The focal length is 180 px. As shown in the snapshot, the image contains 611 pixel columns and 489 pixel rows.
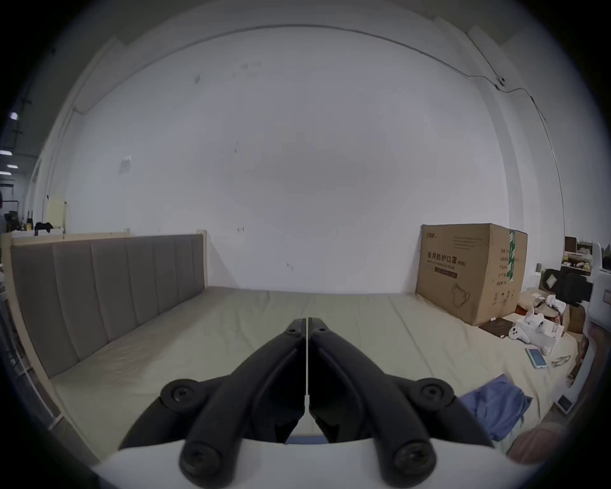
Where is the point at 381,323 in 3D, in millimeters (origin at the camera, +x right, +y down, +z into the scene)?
(341, 353, 723)

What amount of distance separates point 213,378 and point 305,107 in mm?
1556

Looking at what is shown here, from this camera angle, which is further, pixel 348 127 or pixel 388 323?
pixel 348 127

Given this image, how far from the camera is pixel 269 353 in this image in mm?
72

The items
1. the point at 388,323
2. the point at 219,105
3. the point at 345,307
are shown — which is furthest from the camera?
the point at 219,105

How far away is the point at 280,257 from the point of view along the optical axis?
3.784ft

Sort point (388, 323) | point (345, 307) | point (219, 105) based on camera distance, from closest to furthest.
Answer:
1. point (388, 323)
2. point (345, 307)
3. point (219, 105)

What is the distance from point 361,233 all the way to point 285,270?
1.803 feet

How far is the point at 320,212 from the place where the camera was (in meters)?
1.14

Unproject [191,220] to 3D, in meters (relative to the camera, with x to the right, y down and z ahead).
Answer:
(-0.816, -0.176, 1.126)

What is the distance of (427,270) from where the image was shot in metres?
1.06

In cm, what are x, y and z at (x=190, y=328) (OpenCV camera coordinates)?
(-45.4, 32.8, 57.1)

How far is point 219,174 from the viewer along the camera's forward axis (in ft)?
3.63

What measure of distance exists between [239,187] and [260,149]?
0.29 m

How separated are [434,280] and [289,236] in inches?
39.24

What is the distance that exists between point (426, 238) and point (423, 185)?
406mm

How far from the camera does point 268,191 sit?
3.679 ft

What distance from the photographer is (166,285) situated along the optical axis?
690 millimetres

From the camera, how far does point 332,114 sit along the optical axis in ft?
3.55

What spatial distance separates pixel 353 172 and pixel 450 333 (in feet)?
3.54

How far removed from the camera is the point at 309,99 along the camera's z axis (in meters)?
1.07

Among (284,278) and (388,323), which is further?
(284,278)

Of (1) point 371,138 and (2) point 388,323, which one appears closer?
(2) point 388,323
